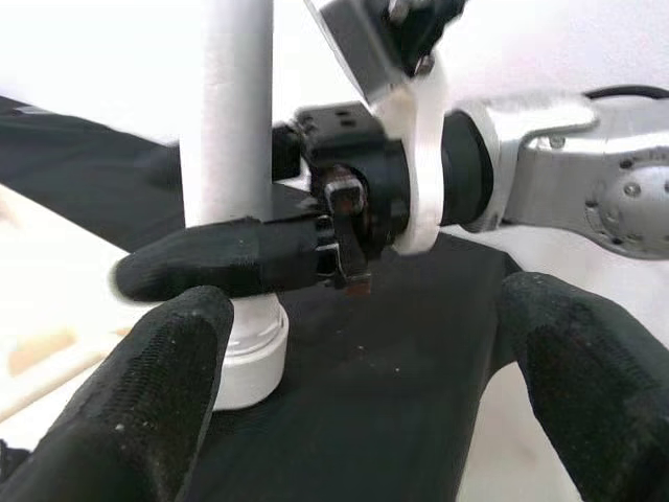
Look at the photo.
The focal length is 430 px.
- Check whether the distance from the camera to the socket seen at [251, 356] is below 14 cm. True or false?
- False.
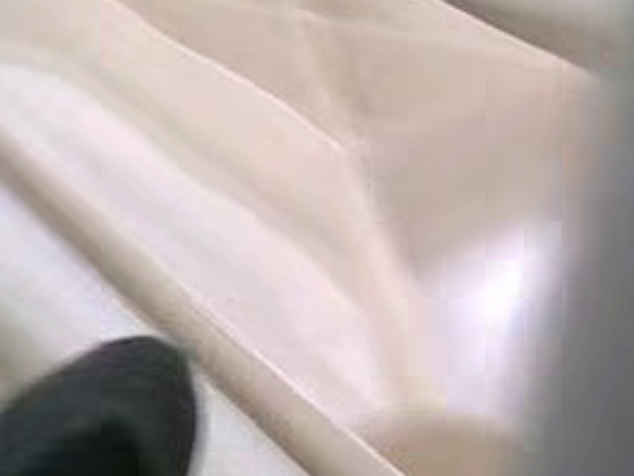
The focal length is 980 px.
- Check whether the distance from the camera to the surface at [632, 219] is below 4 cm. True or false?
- False.
